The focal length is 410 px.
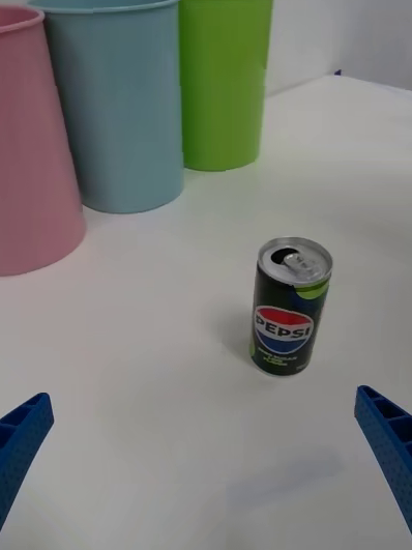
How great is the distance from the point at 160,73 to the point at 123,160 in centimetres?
10.4

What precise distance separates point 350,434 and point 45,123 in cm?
37.5

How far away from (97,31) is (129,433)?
14.38 inches

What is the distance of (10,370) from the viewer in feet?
1.129

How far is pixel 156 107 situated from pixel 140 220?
134 millimetres

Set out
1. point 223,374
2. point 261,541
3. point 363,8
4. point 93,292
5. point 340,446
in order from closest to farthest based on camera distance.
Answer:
point 261,541
point 340,446
point 223,374
point 93,292
point 363,8

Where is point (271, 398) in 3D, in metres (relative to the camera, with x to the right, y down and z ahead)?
(0.051, 0.096, 0.313)

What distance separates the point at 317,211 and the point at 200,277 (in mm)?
194

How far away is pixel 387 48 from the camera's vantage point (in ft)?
3.734

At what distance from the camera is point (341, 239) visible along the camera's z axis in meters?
0.475

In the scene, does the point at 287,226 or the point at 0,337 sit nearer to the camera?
the point at 0,337

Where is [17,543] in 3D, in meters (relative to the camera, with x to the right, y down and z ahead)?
(-0.115, 0.163, 0.241)

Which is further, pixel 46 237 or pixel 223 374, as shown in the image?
pixel 46 237

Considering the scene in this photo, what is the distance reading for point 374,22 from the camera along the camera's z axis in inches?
40.41

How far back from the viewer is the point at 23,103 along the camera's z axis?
1.171 ft

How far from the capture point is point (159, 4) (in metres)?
0.404

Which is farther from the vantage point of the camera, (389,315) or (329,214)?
(329,214)

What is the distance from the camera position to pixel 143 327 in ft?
1.240

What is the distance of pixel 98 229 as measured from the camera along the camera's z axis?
502 mm

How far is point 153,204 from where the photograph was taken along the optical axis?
1.745ft

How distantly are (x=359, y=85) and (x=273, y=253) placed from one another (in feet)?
2.664

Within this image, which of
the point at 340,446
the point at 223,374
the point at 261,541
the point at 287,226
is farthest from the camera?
the point at 287,226

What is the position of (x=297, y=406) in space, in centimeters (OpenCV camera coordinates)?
(7.0, 10.0, 30.7)
